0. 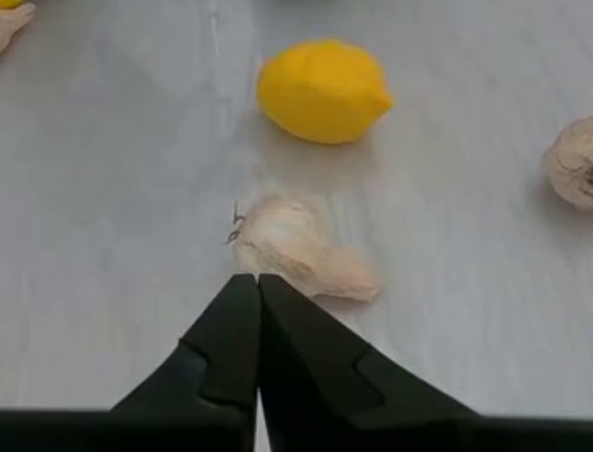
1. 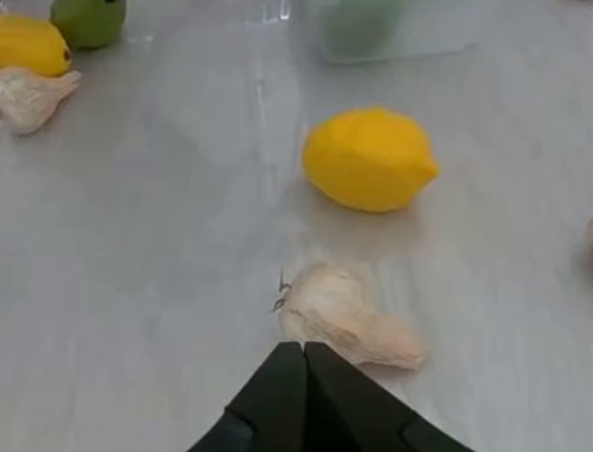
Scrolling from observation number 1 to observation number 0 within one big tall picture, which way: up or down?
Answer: Down.
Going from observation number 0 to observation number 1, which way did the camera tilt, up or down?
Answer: Up.
